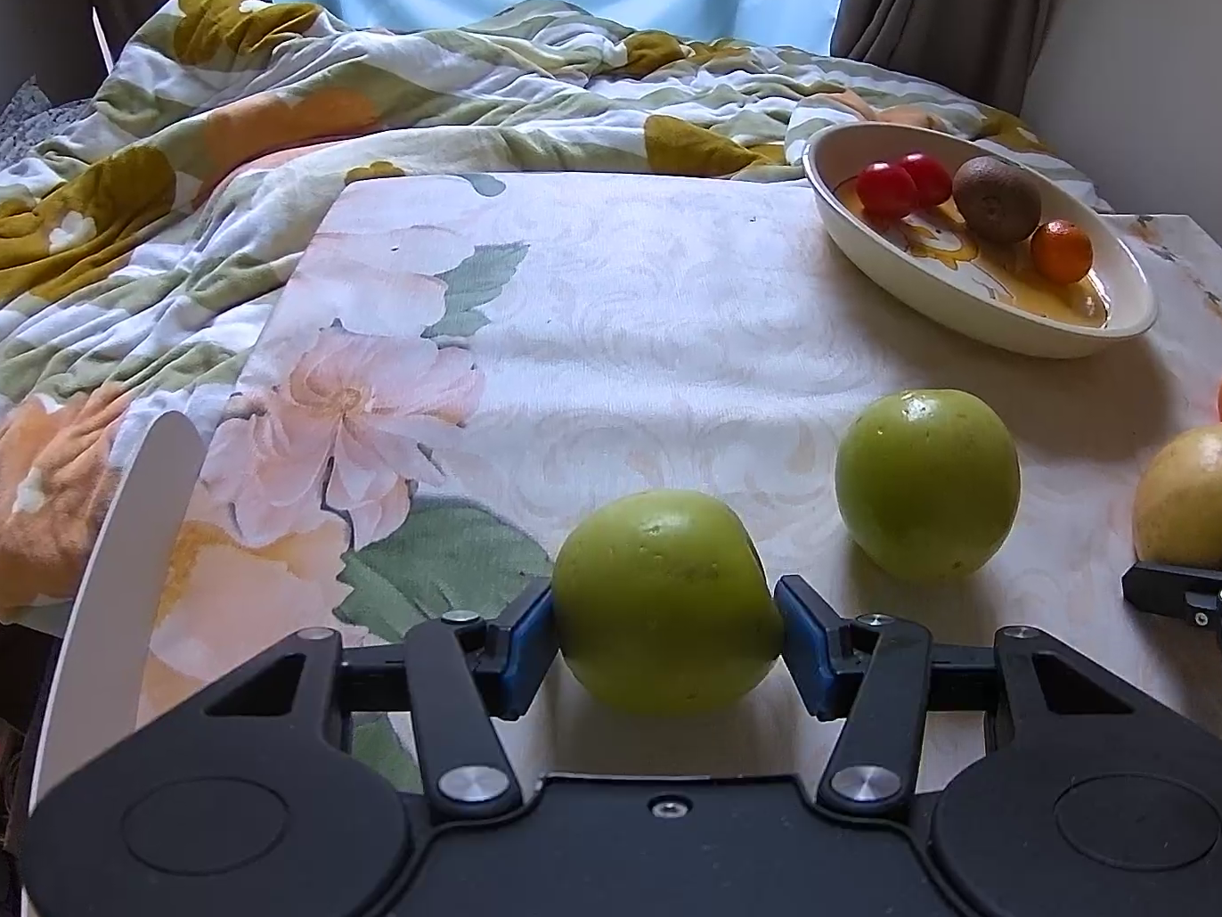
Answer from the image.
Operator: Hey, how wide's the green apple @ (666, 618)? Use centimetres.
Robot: About 4.2 centimetres across.
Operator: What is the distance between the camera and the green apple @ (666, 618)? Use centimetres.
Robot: Estimated at 11.7 centimetres.
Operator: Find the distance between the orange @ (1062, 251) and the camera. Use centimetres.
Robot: Maybe 28.4 centimetres.
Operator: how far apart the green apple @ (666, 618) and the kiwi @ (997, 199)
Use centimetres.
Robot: About 28.6 centimetres, straight-line.
